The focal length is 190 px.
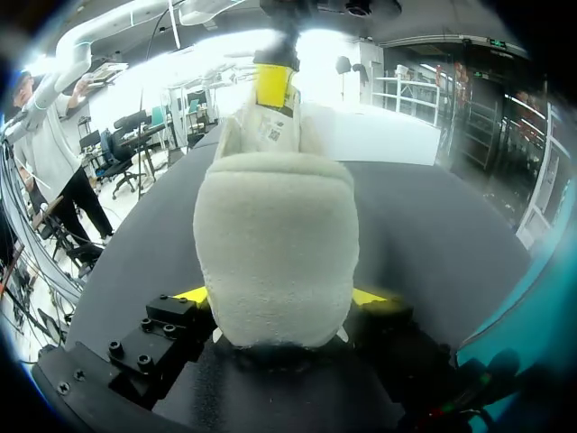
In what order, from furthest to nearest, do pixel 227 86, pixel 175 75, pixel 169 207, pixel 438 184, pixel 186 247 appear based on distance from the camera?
pixel 227 86
pixel 175 75
pixel 438 184
pixel 169 207
pixel 186 247

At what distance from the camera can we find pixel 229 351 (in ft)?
0.34

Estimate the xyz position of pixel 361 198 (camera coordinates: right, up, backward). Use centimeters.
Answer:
(10.6, 2.7, -24.1)

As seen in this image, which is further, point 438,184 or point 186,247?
point 438,184

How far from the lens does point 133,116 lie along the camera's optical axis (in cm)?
164.3

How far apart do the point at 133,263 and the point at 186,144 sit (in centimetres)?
208.0

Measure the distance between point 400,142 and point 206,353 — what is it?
0.46m

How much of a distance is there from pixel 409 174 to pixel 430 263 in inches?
9.22

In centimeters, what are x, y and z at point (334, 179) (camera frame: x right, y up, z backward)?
(1.9, 1.4, -6.6)

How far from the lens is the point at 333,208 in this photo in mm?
64

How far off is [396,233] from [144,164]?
9.513ft

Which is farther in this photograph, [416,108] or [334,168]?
[416,108]

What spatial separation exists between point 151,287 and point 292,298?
153 millimetres

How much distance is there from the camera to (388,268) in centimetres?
14.9

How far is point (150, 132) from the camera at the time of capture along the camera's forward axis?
4.723 feet

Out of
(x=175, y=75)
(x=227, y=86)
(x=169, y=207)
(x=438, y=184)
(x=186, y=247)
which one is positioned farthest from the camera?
(x=227, y=86)

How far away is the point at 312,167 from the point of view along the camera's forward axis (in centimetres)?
6.5

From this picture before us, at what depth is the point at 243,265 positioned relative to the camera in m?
0.07

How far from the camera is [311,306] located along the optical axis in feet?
0.23

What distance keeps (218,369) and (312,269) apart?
0.10m

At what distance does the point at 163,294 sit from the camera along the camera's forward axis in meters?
0.14

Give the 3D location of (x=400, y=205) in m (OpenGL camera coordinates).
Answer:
(0.163, 0.019, -0.225)
